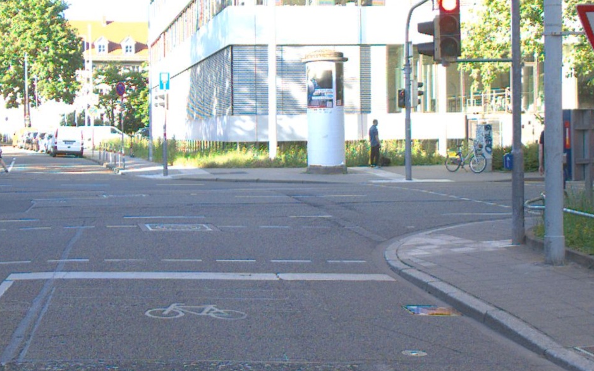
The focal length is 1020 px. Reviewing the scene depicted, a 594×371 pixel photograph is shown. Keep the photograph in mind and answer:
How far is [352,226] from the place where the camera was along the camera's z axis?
1712cm

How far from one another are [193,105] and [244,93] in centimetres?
1500

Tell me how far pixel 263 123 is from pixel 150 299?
3777 cm

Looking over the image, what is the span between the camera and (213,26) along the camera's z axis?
5132 cm

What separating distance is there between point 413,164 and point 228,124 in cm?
1088

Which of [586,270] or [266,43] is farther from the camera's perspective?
[266,43]

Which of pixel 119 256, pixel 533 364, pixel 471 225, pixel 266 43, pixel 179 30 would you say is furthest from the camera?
pixel 179 30

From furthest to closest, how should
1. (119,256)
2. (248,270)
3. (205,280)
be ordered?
(119,256) > (248,270) > (205,280)

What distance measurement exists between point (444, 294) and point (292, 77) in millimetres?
37331

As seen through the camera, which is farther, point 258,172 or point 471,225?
point 258,172

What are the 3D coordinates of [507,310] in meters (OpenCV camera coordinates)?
(1.79, 1.02, 9.04)

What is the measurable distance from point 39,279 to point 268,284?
8.04 ft

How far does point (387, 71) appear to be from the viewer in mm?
57190

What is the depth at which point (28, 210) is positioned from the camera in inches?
784

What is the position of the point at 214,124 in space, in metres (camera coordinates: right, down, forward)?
(-4.28, -2.99, 52.59)

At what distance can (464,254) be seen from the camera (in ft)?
42.8

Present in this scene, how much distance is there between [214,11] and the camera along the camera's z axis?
5240 centimetres

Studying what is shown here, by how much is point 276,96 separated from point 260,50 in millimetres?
4510

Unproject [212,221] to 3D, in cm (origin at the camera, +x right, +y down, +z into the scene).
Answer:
(-147, 59, 1761)

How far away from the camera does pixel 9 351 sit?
284 inches

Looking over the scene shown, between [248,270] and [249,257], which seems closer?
[248,270]

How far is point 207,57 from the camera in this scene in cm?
5459

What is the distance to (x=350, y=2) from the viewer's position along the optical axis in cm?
4808
